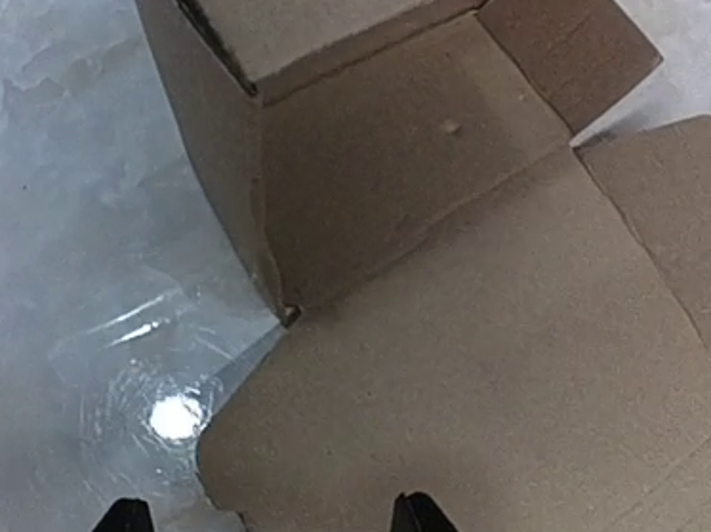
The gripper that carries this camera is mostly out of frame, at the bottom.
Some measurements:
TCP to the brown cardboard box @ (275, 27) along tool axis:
0.036 m
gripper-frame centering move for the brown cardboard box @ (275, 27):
right by 0.001 m, then up by 0.066 m
